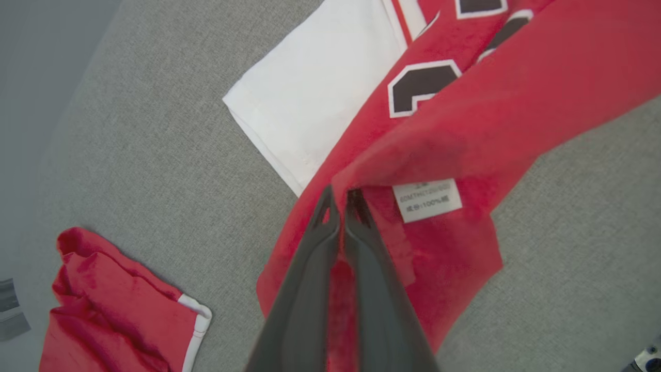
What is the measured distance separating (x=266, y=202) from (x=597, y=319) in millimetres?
226

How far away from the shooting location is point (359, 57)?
0.149 meters

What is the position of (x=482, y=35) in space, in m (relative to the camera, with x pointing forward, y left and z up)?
(0.122, -0.076, 0.071)

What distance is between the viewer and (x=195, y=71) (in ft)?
0.585

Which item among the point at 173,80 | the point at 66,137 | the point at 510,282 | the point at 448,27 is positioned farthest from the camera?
the point at 66,137

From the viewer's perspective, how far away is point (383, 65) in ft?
0.478

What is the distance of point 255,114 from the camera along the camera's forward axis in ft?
0.534

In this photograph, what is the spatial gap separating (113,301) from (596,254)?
35.1cm

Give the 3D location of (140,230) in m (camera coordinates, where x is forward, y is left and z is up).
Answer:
(0.196, 0.150, -0.041)

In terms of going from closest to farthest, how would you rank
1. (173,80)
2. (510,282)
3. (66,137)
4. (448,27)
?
1. (448,27)
2. (510,282)
3. (173,80)
4. (66,137)

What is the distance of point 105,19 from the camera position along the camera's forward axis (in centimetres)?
19.7

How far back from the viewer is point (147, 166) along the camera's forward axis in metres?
0.191

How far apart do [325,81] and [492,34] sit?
0.090m

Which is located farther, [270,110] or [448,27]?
[270,110]

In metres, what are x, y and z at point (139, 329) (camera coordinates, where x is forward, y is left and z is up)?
(0.197, 0.155, -0.123)

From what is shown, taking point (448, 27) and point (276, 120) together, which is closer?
point (448, 27)

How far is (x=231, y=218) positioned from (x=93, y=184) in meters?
0.137

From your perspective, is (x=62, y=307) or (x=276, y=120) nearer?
(x=276, y=120)

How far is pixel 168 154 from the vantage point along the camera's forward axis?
18.6 centimetres

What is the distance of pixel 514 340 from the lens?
0.504ft

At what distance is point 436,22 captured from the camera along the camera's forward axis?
5.00 inches

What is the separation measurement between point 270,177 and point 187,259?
0.305 ft
